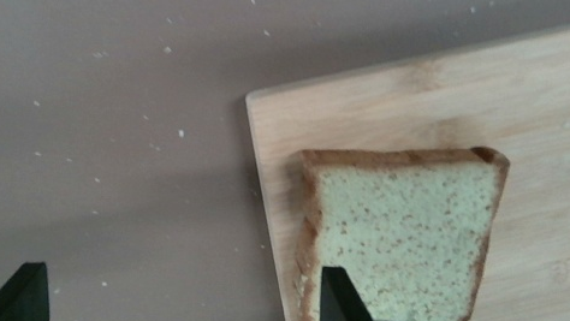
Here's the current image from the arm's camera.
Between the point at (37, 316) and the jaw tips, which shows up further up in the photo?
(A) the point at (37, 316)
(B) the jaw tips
(B)
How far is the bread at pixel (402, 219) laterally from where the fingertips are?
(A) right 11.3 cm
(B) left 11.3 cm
(A)
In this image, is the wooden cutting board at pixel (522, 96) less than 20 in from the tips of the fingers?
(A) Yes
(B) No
(A)
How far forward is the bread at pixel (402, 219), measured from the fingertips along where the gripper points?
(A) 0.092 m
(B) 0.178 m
(A)
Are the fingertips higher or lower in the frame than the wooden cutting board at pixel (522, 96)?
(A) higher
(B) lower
(B)
